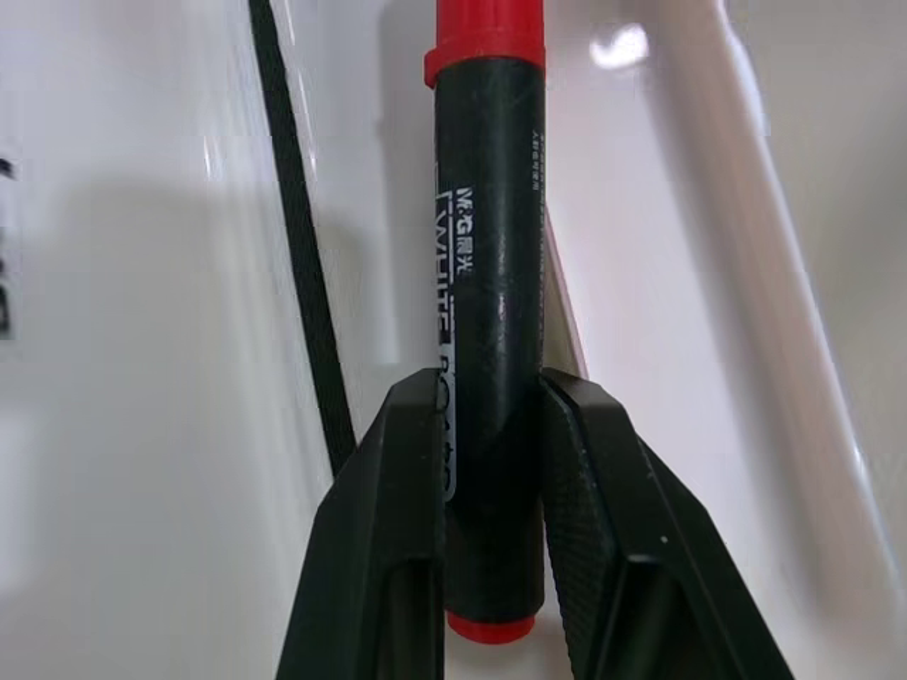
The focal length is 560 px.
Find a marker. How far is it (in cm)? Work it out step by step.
Pixel: (486, 63)
Opposite edges: (438, 321), (542, 321)
Apparent size = 542 - 438 = 104 px
Actual size ~ 1.7 cm
Distance from the camera = focal length * actual size / apparent size = 560 * 1.7 / 104 = 9.2 cm
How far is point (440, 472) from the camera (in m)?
0.068
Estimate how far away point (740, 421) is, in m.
0.112
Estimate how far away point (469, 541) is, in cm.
9.2
